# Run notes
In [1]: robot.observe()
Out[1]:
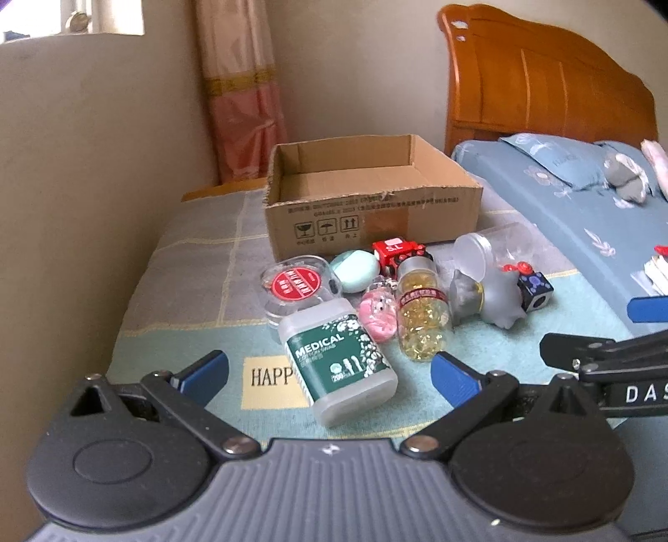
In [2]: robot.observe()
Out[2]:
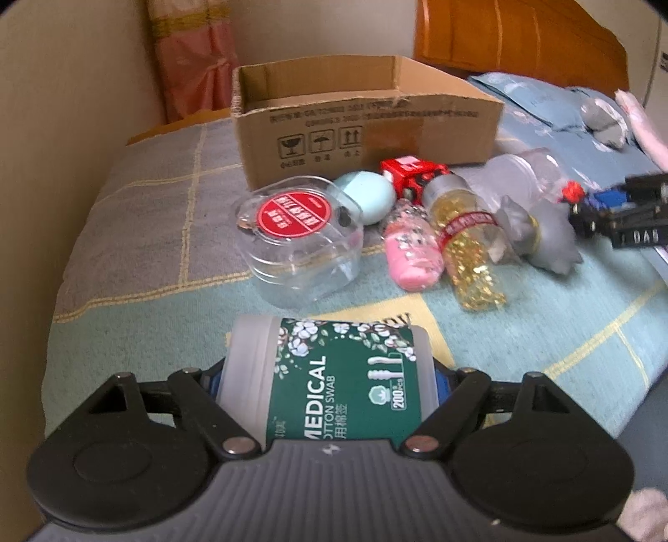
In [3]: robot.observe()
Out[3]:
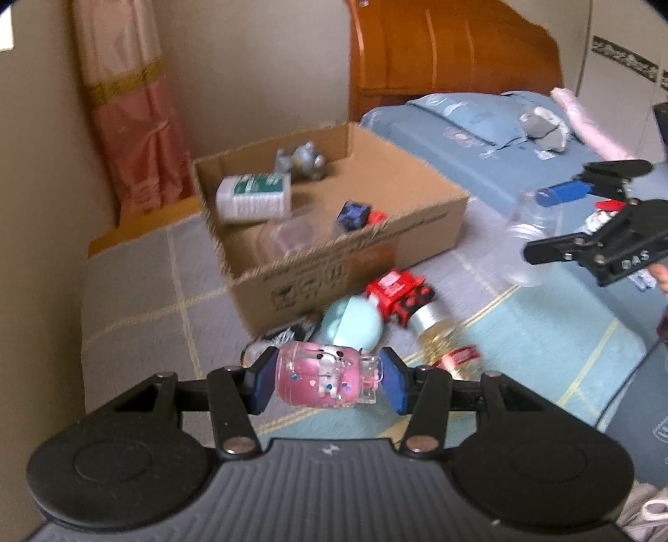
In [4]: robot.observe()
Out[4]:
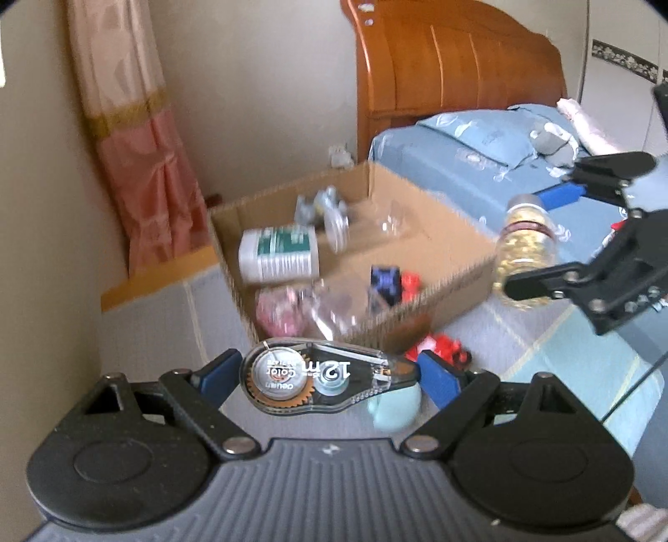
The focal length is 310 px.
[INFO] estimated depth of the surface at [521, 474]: 0.04 m.
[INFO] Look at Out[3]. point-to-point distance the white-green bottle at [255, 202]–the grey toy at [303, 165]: 0.11 m.
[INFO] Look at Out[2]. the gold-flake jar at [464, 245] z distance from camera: 0.17 m.
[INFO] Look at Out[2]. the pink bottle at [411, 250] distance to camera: 0.18 m.
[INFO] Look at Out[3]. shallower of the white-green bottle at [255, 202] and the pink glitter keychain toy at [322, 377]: The pink glitter keychain toy.
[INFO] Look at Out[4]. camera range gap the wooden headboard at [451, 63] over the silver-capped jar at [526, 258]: 0.87 m.
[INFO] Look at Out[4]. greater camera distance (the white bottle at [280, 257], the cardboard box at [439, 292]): The white bottle.
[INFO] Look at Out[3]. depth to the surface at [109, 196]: 0.68 m.
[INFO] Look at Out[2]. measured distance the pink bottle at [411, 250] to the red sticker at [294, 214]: 0.07 m.
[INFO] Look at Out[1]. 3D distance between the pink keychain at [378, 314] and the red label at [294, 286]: 0.08 m.
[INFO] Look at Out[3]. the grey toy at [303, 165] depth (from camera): 0.40 m.
